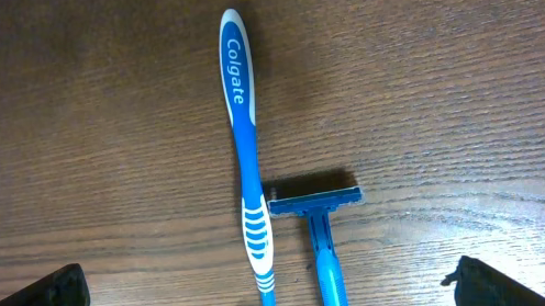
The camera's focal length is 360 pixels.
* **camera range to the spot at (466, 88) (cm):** 14.8
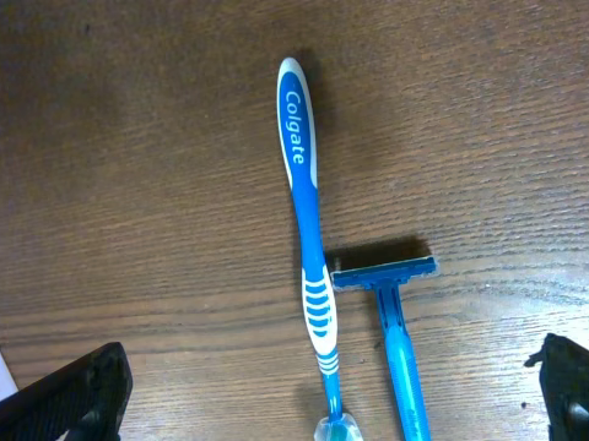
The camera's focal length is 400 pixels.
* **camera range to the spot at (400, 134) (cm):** 14.9
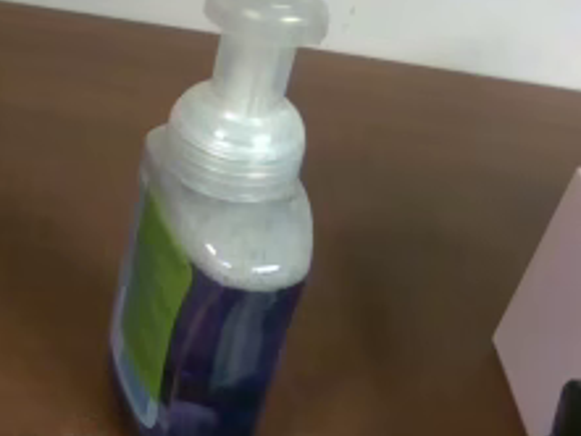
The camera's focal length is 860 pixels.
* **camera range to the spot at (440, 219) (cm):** 48.2
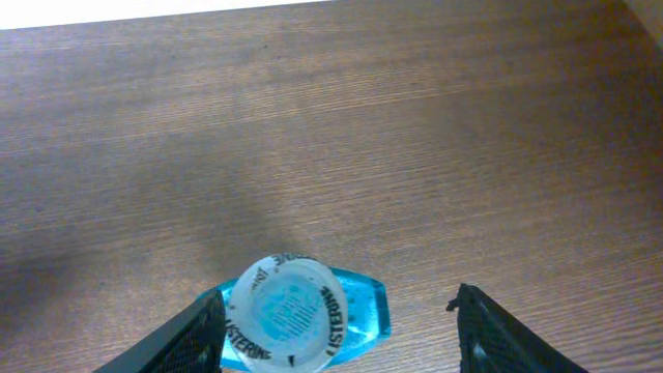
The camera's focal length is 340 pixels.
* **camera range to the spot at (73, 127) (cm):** 29.5
